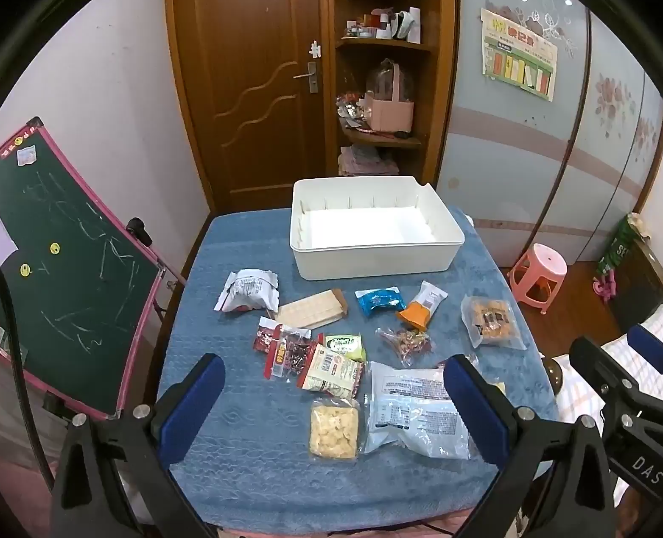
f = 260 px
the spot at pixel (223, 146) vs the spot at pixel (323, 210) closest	The spot at pixel (323, 210).
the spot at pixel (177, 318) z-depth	42 centimeters.
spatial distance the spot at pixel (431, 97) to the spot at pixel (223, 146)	124 centimeters.
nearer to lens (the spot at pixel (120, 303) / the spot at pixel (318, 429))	The spot at pixel (318, 429).
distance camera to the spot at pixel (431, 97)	73 centimeters.
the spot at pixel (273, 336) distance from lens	37 centimeters.
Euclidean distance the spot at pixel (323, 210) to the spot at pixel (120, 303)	60 centimeters.
